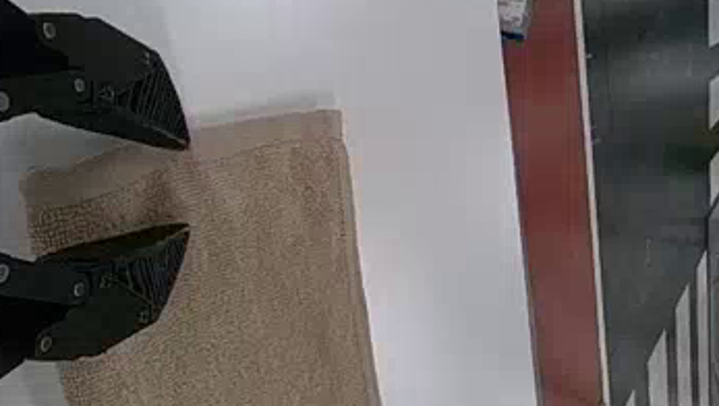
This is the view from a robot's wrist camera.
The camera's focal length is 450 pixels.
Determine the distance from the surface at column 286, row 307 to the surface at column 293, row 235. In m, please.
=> 0.042 m.
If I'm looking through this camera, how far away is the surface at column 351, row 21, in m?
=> 0.286 m.
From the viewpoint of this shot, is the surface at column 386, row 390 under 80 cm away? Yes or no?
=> Yes.
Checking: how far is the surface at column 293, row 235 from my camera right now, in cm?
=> 25.8 cm.
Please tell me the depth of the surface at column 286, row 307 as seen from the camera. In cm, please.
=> 25.9 cm.
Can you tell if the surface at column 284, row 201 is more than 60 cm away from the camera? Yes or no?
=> No.
